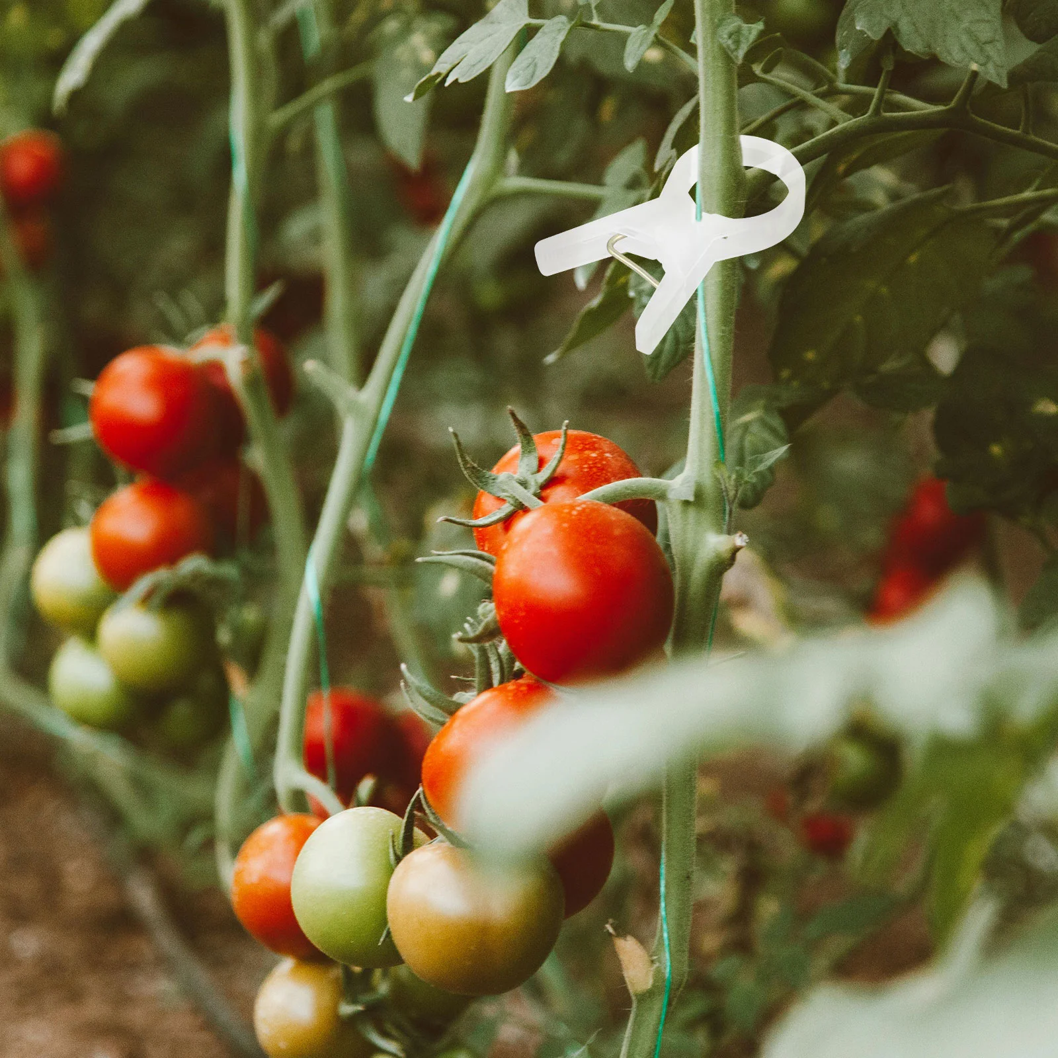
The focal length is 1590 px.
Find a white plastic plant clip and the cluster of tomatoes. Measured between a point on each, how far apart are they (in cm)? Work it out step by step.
White plastic plant clip: at (682, 235), depth ≈ 38.2 cm
Cluster of tomatoes: at (155, 537), depth ≈ 55.4 cm
Gap across the image ≈ 18.2 cm
Depth gap = 55.4 - 38.2 = 17.2 cm
Straight-line distance = √(gap across the image² + depth gap²) = √(18.2² + 17.2²) = 25.0 cm
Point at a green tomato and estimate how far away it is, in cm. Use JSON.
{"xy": [347, 886], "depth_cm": 40.2}
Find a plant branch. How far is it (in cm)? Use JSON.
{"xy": [369, 420], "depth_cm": 52.4}
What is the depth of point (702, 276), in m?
0.377
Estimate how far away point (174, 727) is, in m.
0.603
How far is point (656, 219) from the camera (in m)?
0.388
